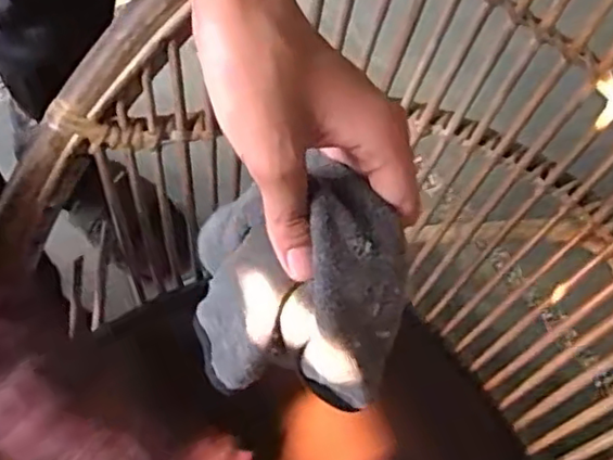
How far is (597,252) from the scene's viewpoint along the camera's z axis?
1.650 ft

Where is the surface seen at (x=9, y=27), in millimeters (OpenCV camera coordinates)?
(-301, -205, 687)

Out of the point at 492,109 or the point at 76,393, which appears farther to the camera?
the point at 492,109

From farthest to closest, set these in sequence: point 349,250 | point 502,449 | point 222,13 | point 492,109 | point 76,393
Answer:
point 502,449, point 492,109, point 76,393, point 349,250, point 222,13

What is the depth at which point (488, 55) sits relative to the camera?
452 millimetres

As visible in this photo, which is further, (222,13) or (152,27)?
(152,27)

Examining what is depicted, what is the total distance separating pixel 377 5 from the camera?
443 mm

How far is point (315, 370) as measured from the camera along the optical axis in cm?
36.3

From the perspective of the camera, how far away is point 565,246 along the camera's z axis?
1.737ft

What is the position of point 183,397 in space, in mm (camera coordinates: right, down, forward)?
(-84, 115, 473)

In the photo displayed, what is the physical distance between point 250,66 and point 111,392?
0.27 meters

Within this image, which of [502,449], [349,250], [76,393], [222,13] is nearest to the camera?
[222,13]

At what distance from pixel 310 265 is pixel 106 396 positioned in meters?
0.21

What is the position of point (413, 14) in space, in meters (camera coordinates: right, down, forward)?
(0.068, -0.137, 0.445)

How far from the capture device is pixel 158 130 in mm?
495

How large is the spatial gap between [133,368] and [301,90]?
273mm

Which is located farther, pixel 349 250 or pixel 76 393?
pixel 76 393

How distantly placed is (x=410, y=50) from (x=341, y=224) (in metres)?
0.21

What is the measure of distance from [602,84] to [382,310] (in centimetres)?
21.1

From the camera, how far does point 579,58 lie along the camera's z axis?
426mm

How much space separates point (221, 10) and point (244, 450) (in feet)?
1.01

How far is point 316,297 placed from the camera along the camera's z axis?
31.4 centimetres

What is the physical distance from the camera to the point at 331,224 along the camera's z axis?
0.30m
